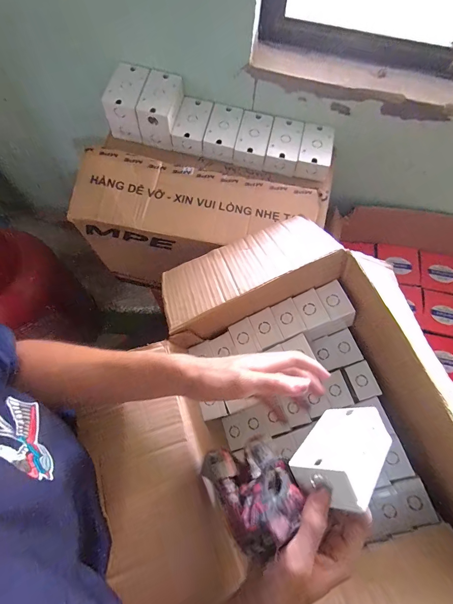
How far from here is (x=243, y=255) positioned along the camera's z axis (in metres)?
0.52

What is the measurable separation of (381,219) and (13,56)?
80.4 cm

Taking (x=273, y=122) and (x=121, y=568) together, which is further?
(x=273, y=122)

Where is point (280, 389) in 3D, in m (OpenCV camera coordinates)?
(0.055, 0.091, 0.321)

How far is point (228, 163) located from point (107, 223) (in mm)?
274

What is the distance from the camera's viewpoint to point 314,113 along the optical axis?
61.3 centimetres

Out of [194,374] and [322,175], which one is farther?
[322,175]

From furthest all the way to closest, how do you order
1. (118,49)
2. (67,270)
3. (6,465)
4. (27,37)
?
(67,270) > (118,49) > (27,37) > (6,465)

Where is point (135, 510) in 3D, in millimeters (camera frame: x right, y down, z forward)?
(-111, 253, 379)

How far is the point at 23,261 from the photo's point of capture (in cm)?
100.3

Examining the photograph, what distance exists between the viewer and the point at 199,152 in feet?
2.08

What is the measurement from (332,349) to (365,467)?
30.9cm

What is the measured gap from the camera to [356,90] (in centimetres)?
57.0

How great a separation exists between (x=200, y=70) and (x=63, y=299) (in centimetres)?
85.7

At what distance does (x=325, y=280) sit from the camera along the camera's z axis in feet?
1.69

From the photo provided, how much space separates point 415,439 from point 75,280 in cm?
105.5

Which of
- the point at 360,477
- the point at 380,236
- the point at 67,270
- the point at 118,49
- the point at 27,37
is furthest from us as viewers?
the point at 67,270

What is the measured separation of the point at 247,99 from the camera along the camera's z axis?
0.62 meters

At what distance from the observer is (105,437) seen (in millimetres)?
403

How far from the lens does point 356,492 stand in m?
0.28

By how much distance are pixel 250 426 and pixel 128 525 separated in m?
0.26

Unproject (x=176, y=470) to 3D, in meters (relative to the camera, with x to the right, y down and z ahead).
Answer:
(-0.065, 0.217, 0.401)
